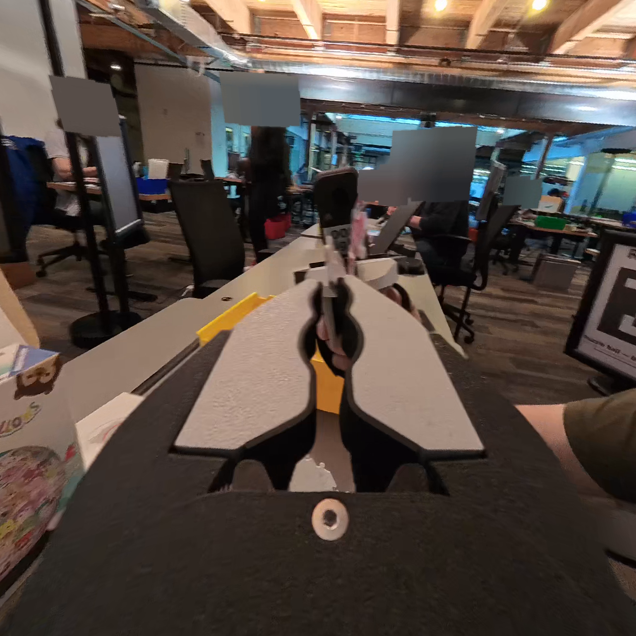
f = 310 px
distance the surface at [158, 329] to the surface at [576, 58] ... 6.38 m
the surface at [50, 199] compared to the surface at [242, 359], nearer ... the surface at [242, 359]
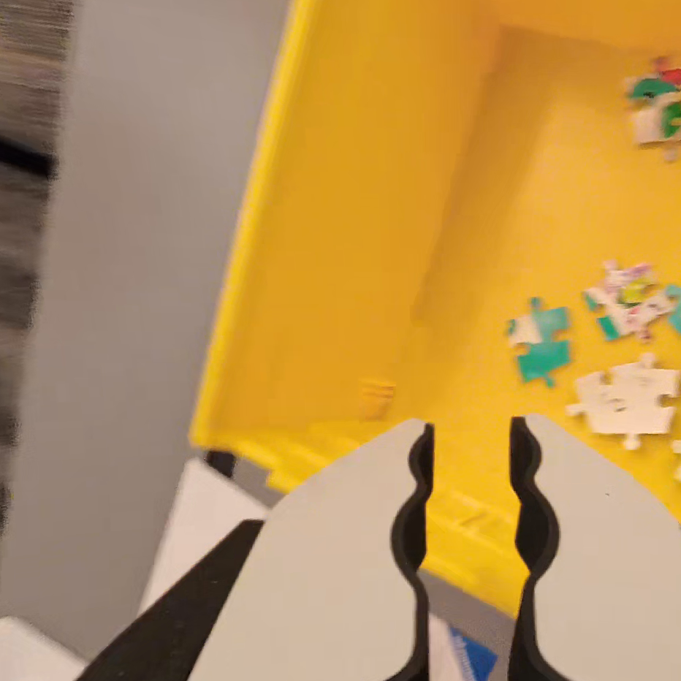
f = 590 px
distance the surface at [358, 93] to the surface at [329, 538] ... 0.18 m
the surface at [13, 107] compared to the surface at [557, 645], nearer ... the surface at [557, 645]
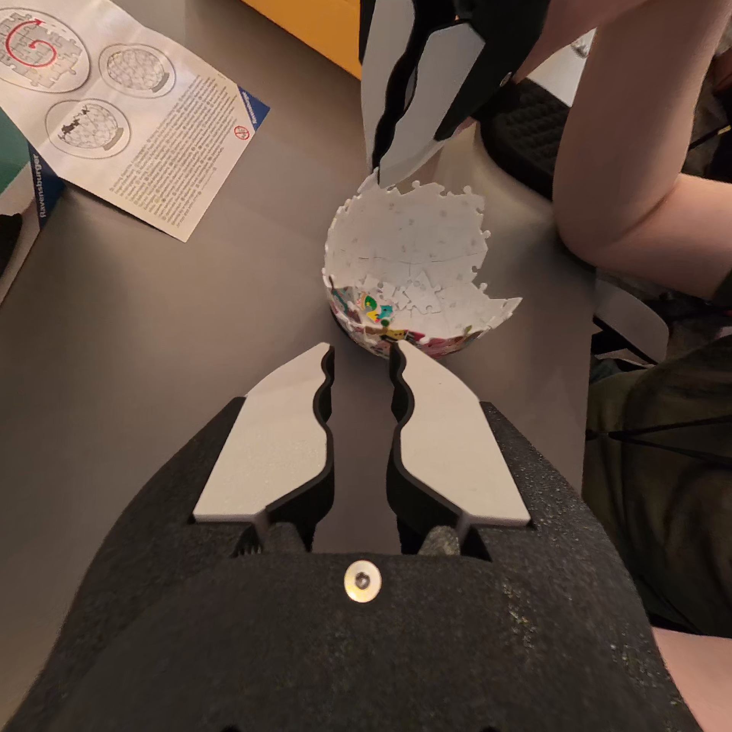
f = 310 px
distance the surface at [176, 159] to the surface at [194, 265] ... 0.09 m
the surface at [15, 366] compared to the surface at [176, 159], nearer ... the surface at [15, 366]
